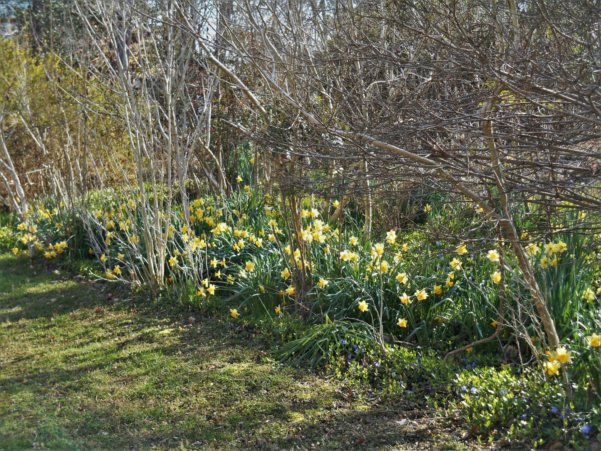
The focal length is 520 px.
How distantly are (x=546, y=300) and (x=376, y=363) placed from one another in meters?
1.22

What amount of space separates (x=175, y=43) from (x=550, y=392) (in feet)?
17.4

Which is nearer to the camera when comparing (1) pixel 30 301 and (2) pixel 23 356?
(2) pixel 23 356

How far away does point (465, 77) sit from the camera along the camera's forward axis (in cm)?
375

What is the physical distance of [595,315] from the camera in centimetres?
332

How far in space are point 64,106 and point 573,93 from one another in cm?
761

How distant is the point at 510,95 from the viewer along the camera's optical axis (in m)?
3.05

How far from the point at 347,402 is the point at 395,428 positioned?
0.43 m

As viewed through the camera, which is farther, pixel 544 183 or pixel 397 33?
pixel 397 33

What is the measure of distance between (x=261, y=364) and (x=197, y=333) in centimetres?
95

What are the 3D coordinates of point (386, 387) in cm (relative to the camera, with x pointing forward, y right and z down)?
(352, 59, 110)

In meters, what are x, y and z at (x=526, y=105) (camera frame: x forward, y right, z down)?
(3.27, 1.43, -0.76)

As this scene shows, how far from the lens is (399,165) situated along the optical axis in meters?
2.79

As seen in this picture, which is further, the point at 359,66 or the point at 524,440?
the point at 359,66

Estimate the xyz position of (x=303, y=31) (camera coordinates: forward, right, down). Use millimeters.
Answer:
(4914, 26, -1837)

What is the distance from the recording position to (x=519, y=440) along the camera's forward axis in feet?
8.93

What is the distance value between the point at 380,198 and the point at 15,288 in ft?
16.8

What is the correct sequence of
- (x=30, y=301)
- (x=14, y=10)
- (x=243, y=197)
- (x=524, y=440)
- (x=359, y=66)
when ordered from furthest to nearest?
(x=14, y=10), (x=243, y=197), (x=30, y=301), (x=359, y=66), (x=524, y=440)

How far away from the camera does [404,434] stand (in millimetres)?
3020

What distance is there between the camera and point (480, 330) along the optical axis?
12.1 ft

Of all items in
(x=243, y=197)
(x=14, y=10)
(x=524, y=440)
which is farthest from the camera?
(x=14, y=10)

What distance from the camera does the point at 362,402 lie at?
3.43 m

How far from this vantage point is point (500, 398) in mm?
2980
